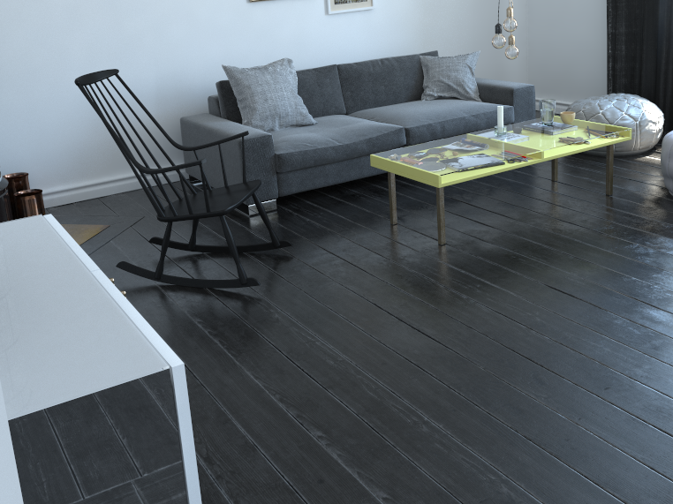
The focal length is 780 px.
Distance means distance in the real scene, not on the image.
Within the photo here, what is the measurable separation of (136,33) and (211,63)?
1.93ft

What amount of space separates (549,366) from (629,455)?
523mm

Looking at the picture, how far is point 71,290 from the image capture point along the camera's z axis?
906 cm

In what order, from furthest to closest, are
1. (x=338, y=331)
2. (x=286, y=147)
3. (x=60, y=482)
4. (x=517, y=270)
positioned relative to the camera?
(x=286, y=147) → (x=517, y=270) → (x=338, y=331) → (x=60, y=482)

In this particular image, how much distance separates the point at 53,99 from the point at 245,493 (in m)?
3.54

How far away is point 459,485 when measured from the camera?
228 centimetres

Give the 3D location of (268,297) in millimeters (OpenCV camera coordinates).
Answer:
(-310, 200, 3559)

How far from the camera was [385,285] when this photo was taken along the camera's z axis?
3592 millimetres

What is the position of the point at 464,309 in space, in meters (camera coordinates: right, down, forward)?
(0.53, 0.23, 3.31)

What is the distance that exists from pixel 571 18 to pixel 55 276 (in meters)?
6.38

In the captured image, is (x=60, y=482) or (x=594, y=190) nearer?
(x=60, y=482)

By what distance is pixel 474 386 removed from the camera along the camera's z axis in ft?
9.01

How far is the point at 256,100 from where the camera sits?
5.00 m

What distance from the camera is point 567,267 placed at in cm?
365

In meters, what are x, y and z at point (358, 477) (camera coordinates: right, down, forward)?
(0.06, 0.64, 2.33)

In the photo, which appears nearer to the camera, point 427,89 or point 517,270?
point 517,270

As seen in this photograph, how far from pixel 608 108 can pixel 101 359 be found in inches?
233

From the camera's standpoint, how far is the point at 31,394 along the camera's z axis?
839 cm

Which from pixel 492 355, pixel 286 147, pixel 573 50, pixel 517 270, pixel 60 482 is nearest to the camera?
pixel 60 482

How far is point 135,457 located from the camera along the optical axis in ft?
4.87

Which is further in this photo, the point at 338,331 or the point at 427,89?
the point at 427,89

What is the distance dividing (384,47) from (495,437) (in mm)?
4330

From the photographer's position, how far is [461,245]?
3993mm
